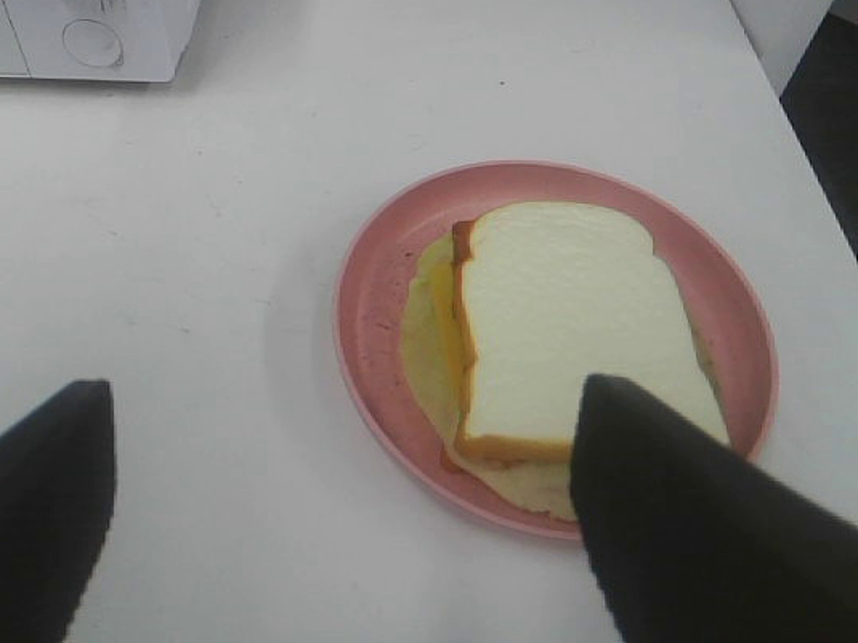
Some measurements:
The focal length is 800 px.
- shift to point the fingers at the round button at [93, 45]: Left: 147 millimetres and up: 0 millimetres.
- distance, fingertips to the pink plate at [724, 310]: 343 millimetres.
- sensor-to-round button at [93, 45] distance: 500 millimetres.
